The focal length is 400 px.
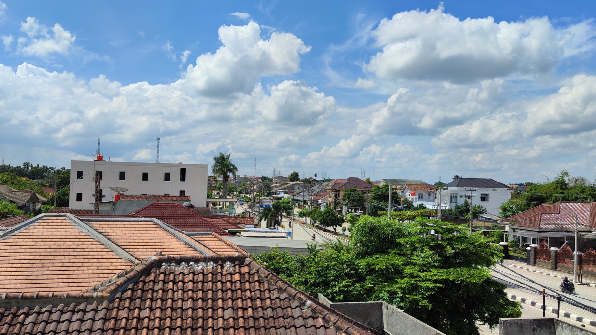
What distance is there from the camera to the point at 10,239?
10406 millimetres

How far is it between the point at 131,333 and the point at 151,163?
4411 cm

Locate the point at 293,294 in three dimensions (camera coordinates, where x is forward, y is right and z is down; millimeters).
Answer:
(7070, -76, 2239)

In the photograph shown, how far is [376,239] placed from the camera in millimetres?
17438

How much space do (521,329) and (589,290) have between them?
74.9 ft

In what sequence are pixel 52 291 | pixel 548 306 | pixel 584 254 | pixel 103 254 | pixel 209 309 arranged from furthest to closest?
pixel 584 254
pixel 548 306
pixel 103 254
pixel 52 291
pixel 209 309

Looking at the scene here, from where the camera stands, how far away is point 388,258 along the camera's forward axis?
636 inches

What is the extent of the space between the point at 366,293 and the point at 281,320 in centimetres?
975

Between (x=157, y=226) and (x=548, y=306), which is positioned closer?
(x=157, y=226)

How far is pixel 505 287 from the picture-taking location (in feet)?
50.0

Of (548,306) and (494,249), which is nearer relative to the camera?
(494,249)

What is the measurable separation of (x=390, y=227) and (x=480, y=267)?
12.7 feet

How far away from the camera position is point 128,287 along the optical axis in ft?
22.6

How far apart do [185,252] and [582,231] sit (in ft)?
145

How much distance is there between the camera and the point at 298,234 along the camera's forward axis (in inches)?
2261

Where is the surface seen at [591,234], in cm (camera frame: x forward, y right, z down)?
(4047, 2970, 675)

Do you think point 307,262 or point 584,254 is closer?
point 307,262

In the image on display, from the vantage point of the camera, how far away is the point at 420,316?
1425 centimetres

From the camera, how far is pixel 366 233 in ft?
57.5

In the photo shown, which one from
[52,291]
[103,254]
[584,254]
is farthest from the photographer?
[584,254]

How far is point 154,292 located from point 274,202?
58684mm

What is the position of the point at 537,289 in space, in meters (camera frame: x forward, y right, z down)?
(27.59, 16.54, 8.43)

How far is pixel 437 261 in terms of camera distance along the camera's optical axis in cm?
1558
